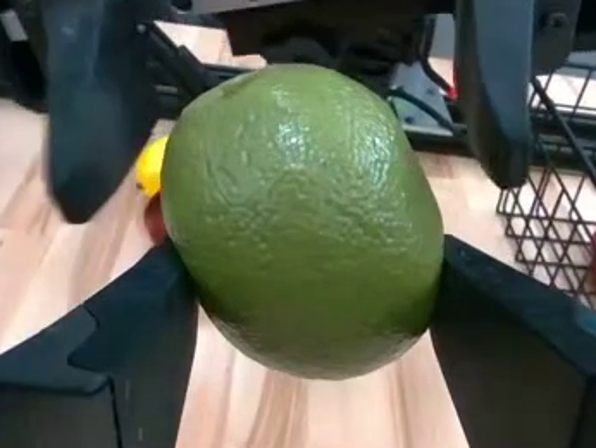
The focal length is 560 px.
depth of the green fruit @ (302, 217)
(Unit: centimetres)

It's roughly 7.9 centimetres from the lens.

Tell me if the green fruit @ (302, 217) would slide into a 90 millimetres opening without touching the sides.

Yes.

